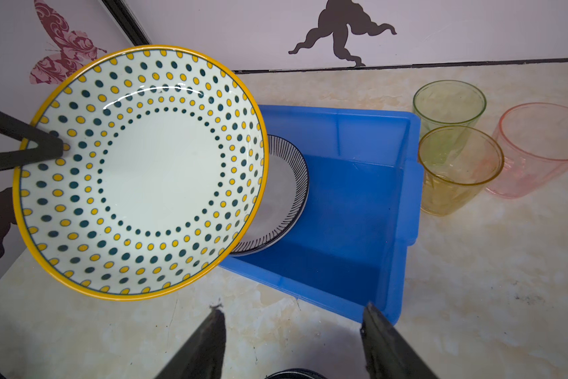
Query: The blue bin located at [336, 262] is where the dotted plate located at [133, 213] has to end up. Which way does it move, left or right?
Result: right
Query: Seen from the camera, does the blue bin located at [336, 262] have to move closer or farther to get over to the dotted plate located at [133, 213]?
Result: closer
